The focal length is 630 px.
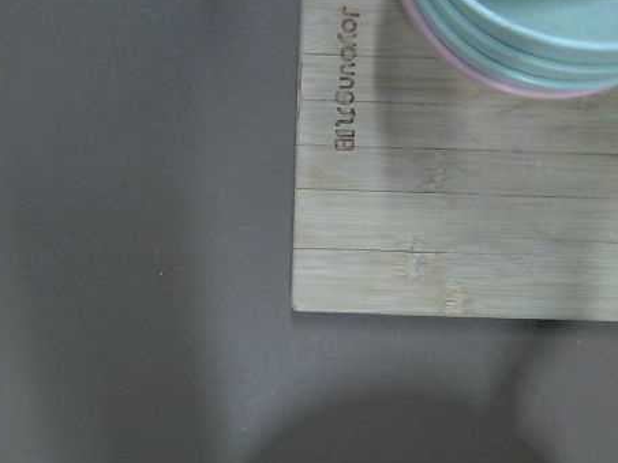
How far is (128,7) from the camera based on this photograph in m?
0.32

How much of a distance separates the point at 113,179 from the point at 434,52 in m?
0.18

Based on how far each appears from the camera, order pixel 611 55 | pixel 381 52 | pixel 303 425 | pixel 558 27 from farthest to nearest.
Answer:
pixel 303 425, pixel 381 52, pixel 558 27, pixel 611 55

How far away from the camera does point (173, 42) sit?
1.070ft

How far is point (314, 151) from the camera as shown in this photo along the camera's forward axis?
32.1 cm

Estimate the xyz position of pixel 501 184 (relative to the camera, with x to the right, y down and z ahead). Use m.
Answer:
(0.097, -0.024, 0.328)

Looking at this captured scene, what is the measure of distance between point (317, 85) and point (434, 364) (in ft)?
0.53

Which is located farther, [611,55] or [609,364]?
[609,364]

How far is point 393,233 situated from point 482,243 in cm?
4.6

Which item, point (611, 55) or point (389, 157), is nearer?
point (611, 55)

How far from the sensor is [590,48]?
20.8cm

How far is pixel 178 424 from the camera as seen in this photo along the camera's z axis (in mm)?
340

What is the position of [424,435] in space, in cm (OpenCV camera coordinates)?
(6.4, 11.2, 34.8)

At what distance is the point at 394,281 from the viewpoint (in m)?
0.33

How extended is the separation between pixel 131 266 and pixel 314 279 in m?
0.10

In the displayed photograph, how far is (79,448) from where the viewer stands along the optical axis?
0.34m

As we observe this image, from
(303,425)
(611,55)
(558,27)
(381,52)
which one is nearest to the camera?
(611,55)

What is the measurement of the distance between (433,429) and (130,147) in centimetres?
22.4

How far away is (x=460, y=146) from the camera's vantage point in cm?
32.5

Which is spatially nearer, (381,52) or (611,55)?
(611,55)

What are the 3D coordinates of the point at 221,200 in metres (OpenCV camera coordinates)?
(-0.046, -0.016, 0.333)

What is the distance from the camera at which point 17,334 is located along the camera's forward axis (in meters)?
0.33

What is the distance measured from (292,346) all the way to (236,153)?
10.8cm
